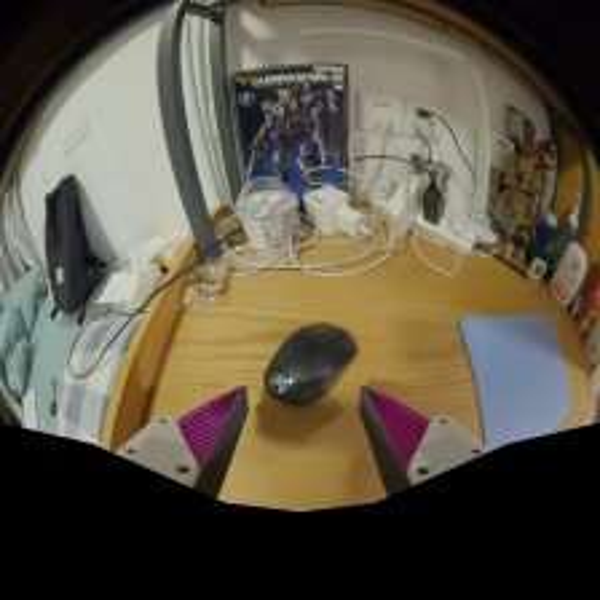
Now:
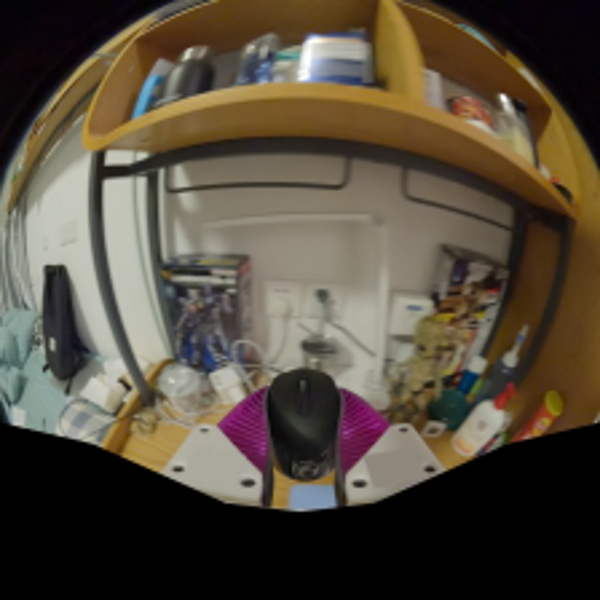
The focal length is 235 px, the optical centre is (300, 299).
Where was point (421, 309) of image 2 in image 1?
[508, 147]
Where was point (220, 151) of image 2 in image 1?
out of view
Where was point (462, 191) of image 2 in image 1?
out of view
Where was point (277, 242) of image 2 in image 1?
[373, 61]
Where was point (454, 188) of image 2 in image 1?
out of view
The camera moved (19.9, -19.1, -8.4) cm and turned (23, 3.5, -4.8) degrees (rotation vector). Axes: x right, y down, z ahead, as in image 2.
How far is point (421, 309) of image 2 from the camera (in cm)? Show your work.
In image 1: (508, 147)
Lens distortion: too large to triangulate
Depth ~ 45.8 cm
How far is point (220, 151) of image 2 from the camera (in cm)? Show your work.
In image 1: out of view, so can't triangulate
Depth ~ 28.7 cm
